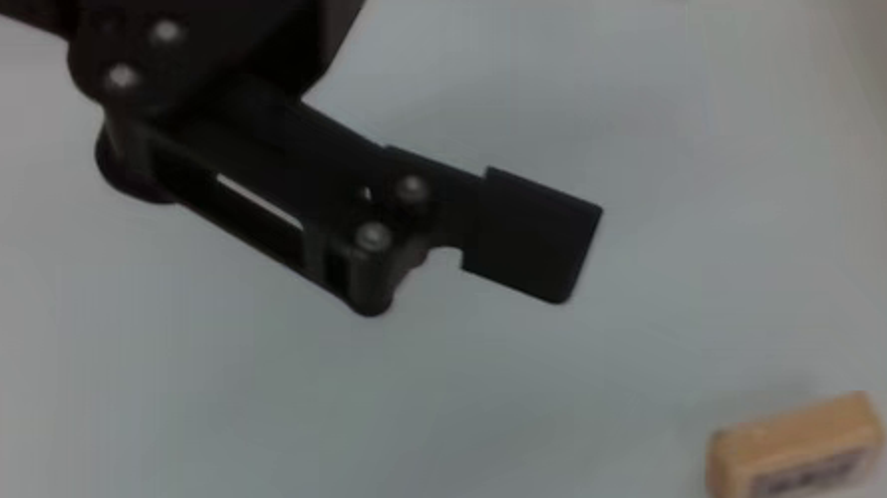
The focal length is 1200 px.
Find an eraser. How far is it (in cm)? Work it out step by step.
Position in the image: (818, 449)
Opposite edges: (708, 479), (883, 430)
Size in pixels = √((883 - 708)² + (479 - 430)²) = 182 px
Real size ≈ 3.5 cm
Distance = focal length · real size / size in pixels = 1200 · 3.5 / 182 = 23.1 cm
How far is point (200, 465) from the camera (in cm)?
26.7
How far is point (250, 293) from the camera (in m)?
0.29
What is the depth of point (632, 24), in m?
0.32
